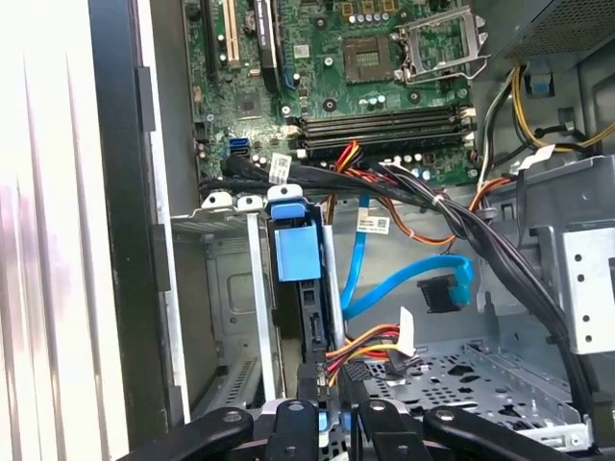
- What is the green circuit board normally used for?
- connecting a computer's components
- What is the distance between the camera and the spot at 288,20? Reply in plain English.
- The depth of the spot at 288,20 is 339 mm.
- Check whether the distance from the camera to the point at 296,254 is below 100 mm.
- no
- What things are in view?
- An open computer case with a green motherboard, black and coloured wires, blue cables, metal drive bays and a black gripper.
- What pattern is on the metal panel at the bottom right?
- many small punched holes
